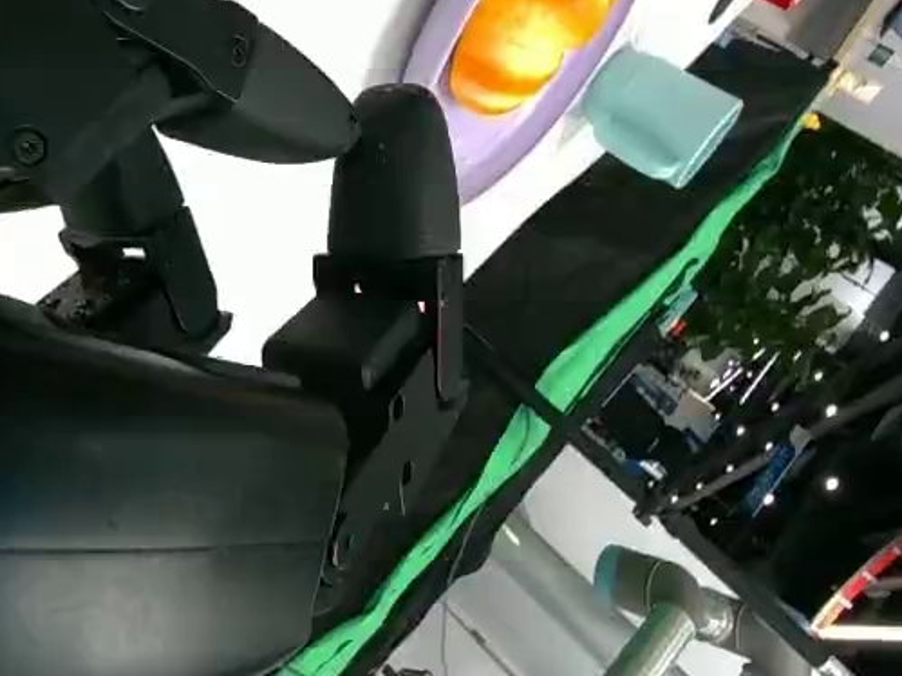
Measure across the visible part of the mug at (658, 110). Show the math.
Real size ≈ 7.9 cm
Edge pixels: (631, 165), (680, 69)
Size in the image = √((680 − 631)² + (165 − 69)²) = 108 px
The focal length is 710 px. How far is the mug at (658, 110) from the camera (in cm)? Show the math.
Depth = focal length × real size ÷ size in the image = 710 × 7.9 ÷ 108 = 51.9 cm
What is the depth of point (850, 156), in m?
3.608
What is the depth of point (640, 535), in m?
1.690
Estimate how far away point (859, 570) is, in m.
4.542
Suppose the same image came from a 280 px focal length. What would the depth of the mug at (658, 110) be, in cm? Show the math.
Depth = focal length × real size ÷ size in the image = 280 × 7.9 ÷ 108 = 20.5 cm
